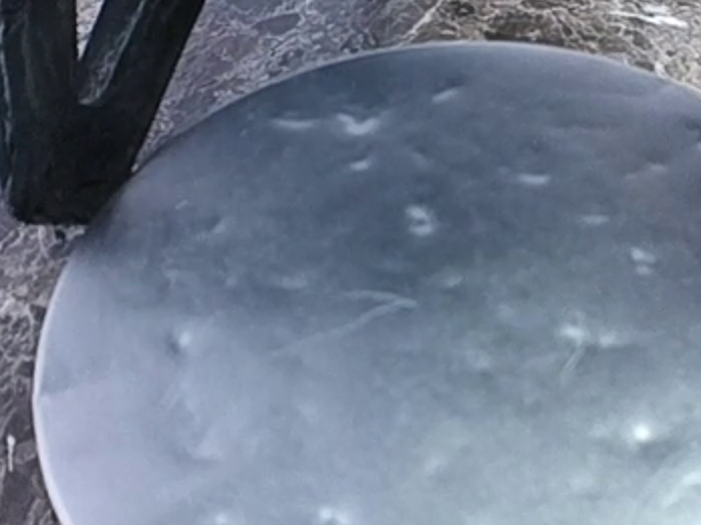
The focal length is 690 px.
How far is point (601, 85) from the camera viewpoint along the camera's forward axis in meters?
0.072

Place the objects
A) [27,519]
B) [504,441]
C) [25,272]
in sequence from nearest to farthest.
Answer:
1. [504,441]
2. [27,519]
3. [25,272]

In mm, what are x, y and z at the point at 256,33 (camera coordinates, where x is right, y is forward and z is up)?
(-35, 238, 81)

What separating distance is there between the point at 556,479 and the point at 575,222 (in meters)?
0.025

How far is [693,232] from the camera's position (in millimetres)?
58

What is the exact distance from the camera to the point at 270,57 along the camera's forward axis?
224 millimetres

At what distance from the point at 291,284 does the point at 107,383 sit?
0.019m

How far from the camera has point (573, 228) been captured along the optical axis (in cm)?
6.1

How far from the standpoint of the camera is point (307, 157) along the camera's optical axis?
0.236 feet

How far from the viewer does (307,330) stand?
59 mm

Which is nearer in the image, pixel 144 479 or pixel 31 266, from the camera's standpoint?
pixel 144 479

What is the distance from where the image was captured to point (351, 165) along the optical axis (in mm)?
70

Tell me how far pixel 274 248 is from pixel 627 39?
0.628ft

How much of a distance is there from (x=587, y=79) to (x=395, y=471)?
0.160 ft

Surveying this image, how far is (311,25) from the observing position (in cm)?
23.9

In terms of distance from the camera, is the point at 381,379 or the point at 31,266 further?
the point at 31,266

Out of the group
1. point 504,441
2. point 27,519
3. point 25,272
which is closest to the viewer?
point 504,441

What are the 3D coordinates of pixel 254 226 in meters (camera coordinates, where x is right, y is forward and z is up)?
(-0.009, 0.067, 0.003)

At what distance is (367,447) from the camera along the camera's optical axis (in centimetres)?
5.2

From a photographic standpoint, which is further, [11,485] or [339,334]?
[11,485]

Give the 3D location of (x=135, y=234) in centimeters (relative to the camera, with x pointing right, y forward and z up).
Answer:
(-2.2, 6.9, 0.3)

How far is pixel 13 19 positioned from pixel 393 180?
1.76 inches
